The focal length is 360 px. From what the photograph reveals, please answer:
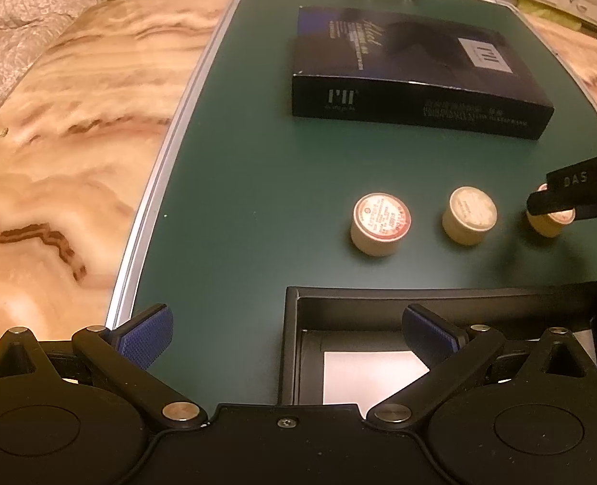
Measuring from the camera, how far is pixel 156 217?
0.27m

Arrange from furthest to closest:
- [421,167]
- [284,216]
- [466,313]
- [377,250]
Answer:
[421,167] → [284,216] → [377,250] → [466,313]

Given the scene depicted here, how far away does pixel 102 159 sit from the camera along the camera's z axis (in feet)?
1.05

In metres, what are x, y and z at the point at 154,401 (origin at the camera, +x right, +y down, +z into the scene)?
(-0.029, 0.033, 0.064)

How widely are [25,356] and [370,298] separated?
150mm

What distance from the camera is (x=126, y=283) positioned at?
0.24 m

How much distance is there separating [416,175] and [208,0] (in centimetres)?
51.2

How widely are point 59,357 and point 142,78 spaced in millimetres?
416

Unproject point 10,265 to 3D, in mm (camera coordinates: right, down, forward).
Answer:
(-268, 26, 256)

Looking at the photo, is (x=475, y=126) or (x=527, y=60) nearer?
(x=475, y=126)

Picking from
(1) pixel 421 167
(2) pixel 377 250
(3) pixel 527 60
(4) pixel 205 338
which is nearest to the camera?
(4) pixel 205 338

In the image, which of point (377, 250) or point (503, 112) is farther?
point (503, 112)

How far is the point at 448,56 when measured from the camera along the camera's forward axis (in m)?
0.32

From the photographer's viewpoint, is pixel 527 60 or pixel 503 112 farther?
pixel 527 60

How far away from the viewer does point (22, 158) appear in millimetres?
327

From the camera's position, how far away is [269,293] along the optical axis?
0.24 m

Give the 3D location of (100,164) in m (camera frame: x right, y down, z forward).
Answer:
(-0.200, -0.077, 0.317)

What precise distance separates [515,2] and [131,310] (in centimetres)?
234.5

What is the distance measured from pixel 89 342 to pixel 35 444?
0.148 ft

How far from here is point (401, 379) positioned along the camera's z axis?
0.682ft

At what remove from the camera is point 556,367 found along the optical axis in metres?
0.08

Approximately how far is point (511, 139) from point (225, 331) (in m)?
0.33

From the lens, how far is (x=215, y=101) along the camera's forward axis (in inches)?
13.47
